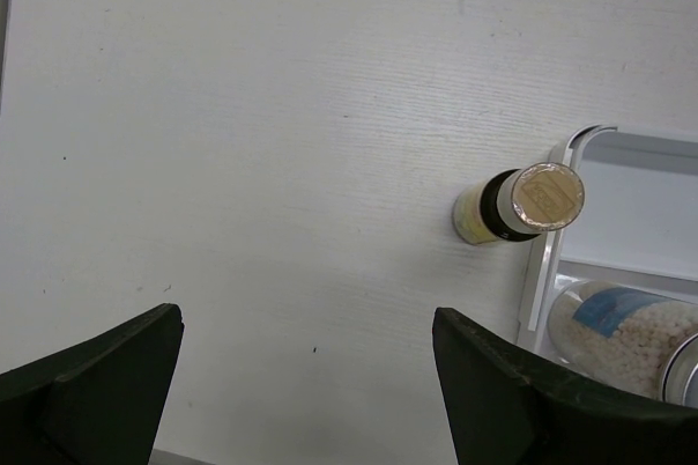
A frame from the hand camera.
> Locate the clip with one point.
not found
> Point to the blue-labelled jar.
(624, 331)
